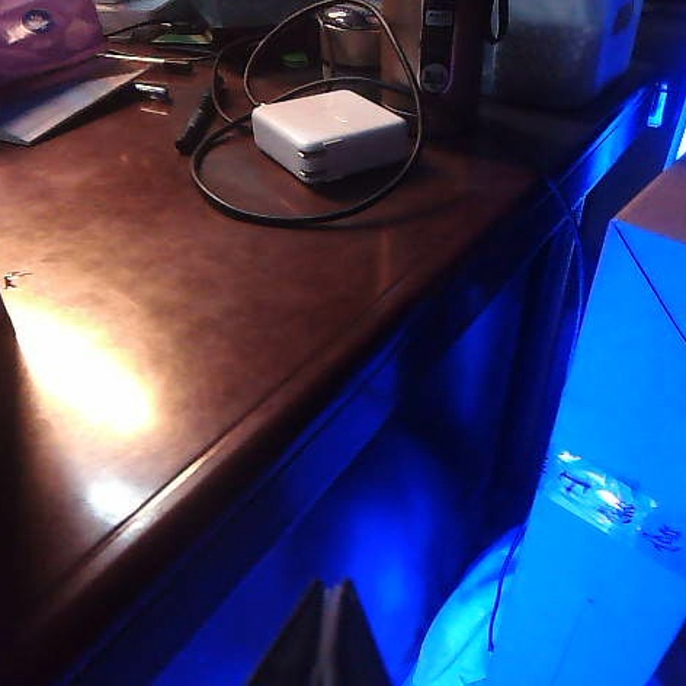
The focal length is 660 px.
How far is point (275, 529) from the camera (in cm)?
26.1
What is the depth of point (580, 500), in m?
0.429
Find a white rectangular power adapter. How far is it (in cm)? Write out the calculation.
Pixel: (324, 137)
Opposite edges: (262, 149), (405, 121)
Apparent size = √((405 - 262)² + (149 - 121)²) = 146 px
Physical size ≈ 9.6 cm
Distance from the camera = focal length × physical size / apparent size = 660 × 9.6 / 146 = 43.4 cm
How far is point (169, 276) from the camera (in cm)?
32.9
